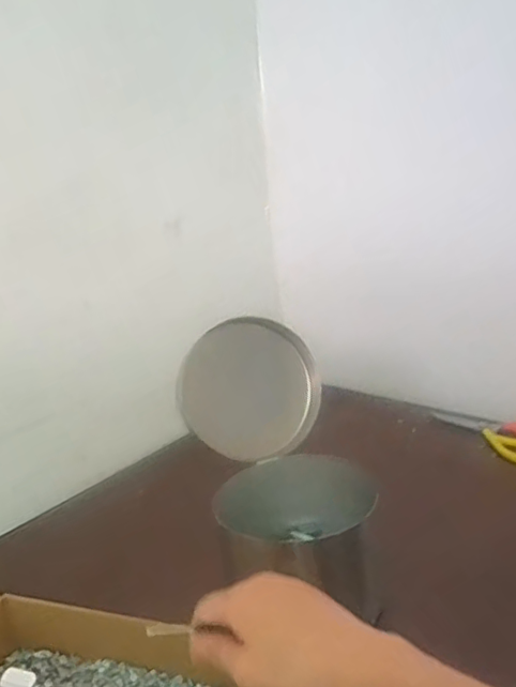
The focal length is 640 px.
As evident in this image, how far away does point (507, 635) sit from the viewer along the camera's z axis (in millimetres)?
713

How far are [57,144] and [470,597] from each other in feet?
2.534

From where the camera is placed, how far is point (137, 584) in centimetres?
87.2

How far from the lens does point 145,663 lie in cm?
54.1

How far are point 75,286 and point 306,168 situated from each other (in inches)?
42.39

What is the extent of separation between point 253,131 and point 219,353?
52.7cm

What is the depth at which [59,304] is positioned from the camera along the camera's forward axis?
0.871 m

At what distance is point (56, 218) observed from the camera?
0.861 metres

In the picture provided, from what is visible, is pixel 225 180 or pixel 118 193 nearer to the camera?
pixel 118 193

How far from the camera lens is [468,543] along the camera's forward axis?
75.6cm

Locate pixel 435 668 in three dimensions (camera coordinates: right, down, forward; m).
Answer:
(0.104, 0.191, 0.362)

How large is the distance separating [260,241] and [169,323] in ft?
0.718

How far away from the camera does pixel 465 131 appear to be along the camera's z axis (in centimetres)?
154.9

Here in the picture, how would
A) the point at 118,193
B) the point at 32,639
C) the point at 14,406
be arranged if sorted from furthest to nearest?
the point at 118,193 > the point at 14,406 > the point at 32,639

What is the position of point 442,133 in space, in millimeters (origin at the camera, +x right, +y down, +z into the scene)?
(444, -504, 1582)

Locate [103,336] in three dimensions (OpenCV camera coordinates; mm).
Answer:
(-226, -10, 933)

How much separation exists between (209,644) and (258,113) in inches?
33.80

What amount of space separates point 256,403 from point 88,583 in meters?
0.407

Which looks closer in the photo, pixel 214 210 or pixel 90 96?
pixel 90 96

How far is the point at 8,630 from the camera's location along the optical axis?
1.886 ft

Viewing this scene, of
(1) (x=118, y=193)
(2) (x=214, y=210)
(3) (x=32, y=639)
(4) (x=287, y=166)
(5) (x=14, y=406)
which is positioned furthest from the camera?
(4) (x=287, y=166)

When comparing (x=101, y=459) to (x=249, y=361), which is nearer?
(x=249, y=361)

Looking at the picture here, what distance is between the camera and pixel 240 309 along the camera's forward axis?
1.092m
